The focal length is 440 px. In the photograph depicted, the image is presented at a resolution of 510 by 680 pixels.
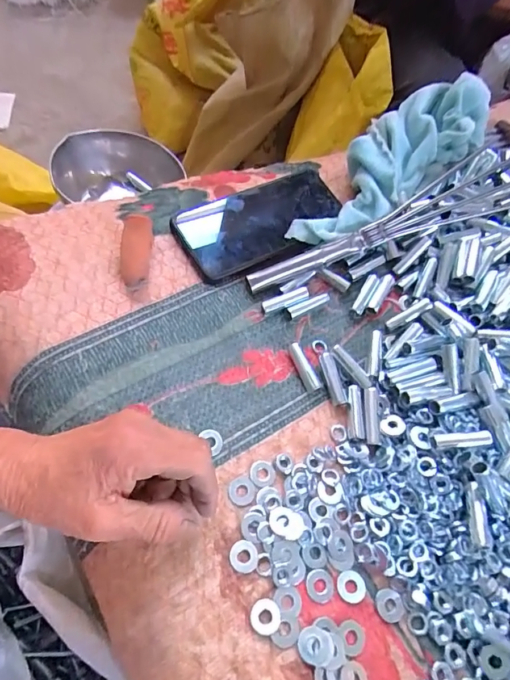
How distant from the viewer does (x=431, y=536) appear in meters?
0.295

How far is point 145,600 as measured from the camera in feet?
0.864

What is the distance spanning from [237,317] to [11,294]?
17.8 cm

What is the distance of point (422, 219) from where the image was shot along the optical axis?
405 millimetres

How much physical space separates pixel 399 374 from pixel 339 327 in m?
0.067

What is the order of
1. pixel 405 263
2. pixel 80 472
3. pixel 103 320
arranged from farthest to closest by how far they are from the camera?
1. pixel 405 263
2. pixel 103 320
3. pixel 80 472

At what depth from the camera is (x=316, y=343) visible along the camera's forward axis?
0.372 metres

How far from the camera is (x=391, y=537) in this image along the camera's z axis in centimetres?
29.8

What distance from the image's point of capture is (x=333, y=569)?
29.1 cm

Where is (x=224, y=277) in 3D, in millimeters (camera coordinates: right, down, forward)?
(-26, -54, 378)

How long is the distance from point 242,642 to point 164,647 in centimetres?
4.6

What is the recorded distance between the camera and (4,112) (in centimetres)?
108.1

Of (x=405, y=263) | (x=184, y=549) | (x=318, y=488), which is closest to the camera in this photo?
(x=184, y=549)

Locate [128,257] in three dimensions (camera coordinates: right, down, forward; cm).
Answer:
(-10.5, -6.9, 36.4)

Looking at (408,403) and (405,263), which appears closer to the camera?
(408,403)

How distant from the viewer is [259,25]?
2.366 feet

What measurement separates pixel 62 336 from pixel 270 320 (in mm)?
165

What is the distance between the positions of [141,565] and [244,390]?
13.7 centimetres

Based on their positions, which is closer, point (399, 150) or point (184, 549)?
point (184, 549)

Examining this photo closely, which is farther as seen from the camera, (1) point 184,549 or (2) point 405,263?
(2) point 405,263

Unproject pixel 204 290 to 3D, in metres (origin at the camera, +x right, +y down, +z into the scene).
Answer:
(-0.043, -0.042, 0.371)

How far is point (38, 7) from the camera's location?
3.701 feet

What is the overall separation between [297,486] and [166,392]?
0.117m
